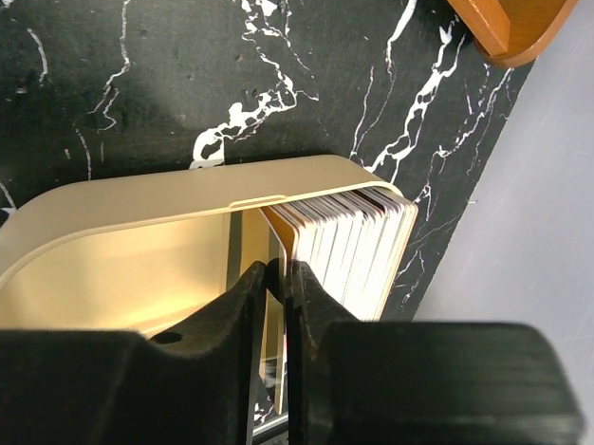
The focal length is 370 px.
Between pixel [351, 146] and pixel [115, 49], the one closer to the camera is pixel [115, 49].
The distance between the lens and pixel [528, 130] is 0.326 metres.
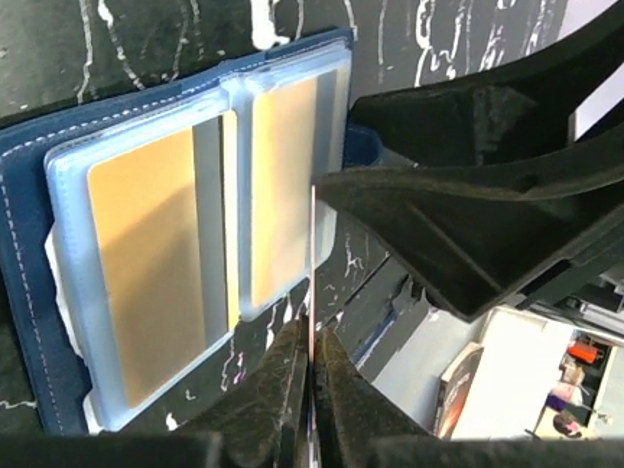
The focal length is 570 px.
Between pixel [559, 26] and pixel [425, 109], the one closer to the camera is pixel [425, 109].
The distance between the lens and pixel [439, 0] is 0.305 metres.
